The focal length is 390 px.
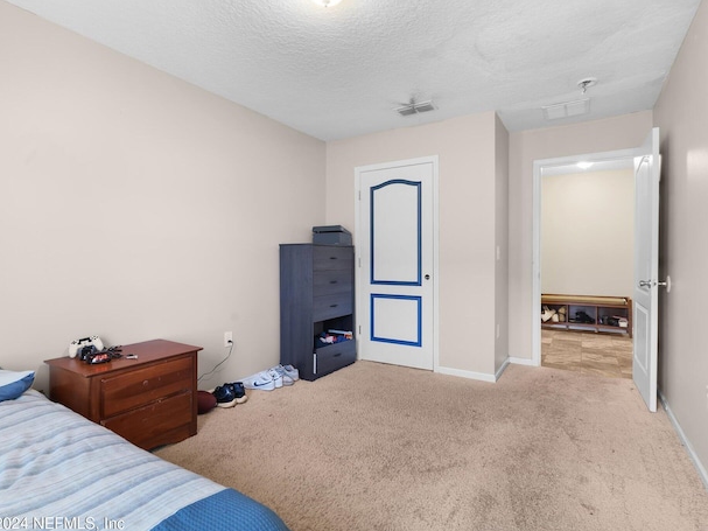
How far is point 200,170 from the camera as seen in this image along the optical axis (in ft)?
10.0

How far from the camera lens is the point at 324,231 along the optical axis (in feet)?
13.6

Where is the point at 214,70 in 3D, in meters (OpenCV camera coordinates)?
(-0.98, -1.37, 2.77)

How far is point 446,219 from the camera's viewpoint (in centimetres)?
380

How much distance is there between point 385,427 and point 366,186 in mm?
2547

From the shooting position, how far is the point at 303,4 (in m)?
2.05

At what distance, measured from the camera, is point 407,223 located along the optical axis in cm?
402

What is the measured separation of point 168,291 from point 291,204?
61.3 inches

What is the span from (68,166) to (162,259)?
0.79 meters

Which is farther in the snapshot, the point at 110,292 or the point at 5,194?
the point at 110,292

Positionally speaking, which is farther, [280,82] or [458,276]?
[458,276]

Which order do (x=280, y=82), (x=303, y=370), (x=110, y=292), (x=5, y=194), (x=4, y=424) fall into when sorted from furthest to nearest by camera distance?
(x=303, y=370) → (x=280, y=82) → (x=110, y=292) → (x=5, y=194) → (x=4, y=424)

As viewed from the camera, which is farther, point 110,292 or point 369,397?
point 369,397

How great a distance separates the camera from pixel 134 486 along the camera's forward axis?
1.03 m

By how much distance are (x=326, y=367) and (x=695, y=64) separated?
3386mm

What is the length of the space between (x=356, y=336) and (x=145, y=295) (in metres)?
2.28

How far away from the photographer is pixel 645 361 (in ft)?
9.90

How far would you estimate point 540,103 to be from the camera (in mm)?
3357

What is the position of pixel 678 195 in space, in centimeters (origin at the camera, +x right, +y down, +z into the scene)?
(212, -46, 257)

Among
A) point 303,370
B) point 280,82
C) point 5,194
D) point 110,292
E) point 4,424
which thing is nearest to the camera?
point 4,424

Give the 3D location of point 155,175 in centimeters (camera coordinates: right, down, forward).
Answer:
(-139, -63, 275)

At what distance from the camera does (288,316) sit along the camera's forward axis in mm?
3751

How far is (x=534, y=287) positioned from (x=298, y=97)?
2.94 m
